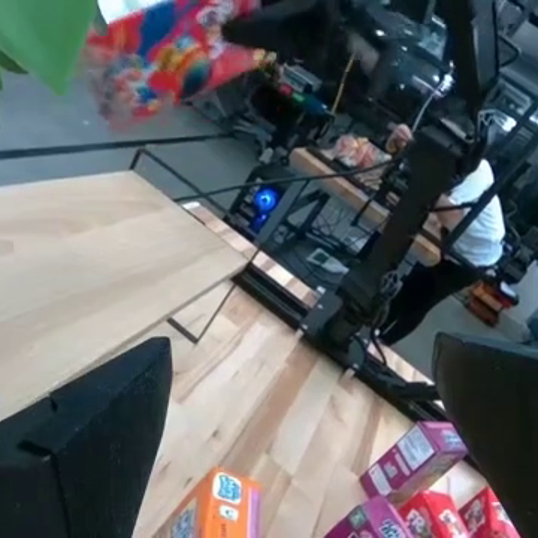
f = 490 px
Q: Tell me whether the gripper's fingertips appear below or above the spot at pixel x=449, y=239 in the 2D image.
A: Below.
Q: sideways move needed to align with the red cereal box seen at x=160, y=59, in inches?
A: Left: 2.8 in.
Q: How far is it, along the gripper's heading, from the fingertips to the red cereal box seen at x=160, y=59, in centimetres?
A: Approximately 23.2 cm.
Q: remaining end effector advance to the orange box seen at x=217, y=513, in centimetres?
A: Approximately 15.2 cm.
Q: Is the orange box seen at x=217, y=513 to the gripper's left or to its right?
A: Left.
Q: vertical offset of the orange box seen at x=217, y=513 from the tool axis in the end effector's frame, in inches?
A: Down: 8.1 in.
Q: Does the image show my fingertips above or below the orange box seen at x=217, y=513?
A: Above.
